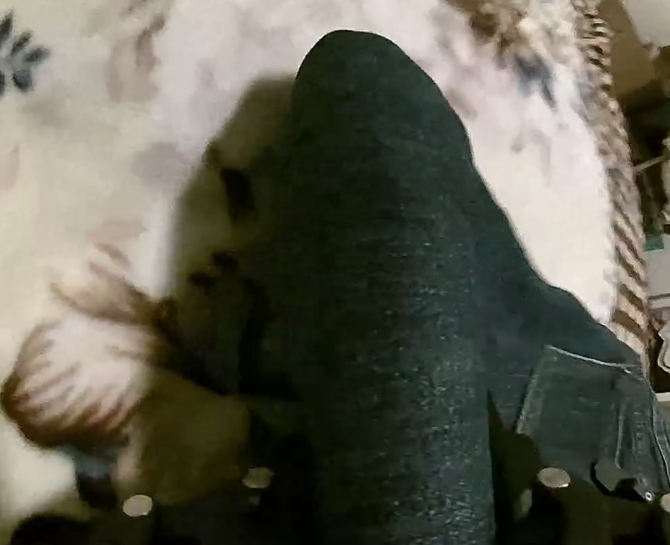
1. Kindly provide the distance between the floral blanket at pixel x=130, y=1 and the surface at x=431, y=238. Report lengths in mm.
147 mm
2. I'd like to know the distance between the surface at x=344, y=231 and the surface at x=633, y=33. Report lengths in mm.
1864 mm
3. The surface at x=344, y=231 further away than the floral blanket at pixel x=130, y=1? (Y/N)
N
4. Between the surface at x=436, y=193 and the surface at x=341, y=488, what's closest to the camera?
the surface at x=341, y=488
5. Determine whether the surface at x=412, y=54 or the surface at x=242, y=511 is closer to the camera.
the surface at x=242, y=511
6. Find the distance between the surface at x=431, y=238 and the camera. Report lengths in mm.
90 mm
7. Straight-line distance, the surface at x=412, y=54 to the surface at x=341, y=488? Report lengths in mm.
204 mm
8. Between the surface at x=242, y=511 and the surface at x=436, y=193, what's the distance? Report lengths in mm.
84 mm
